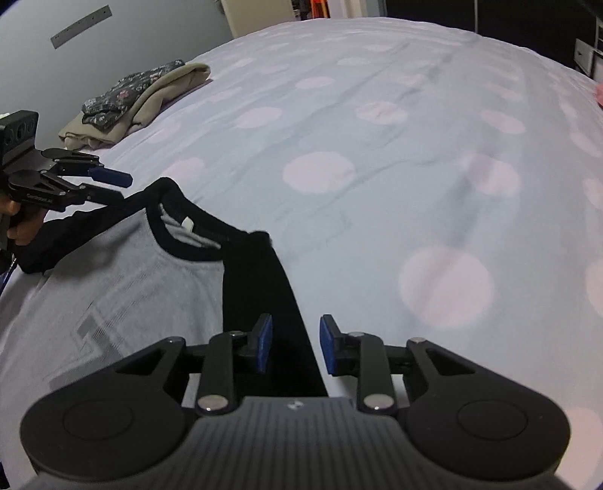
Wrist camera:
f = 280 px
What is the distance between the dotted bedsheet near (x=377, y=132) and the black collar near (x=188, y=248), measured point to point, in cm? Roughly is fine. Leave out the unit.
25
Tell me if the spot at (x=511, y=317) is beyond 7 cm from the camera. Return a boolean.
true
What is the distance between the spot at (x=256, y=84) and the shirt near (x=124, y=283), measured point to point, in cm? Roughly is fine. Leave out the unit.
45
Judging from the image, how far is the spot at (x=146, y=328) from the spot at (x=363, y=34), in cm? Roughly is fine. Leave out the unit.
92
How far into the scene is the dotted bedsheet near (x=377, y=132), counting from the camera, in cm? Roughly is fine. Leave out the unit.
31
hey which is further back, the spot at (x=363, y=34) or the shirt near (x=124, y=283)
spot at (x=363, y=34)
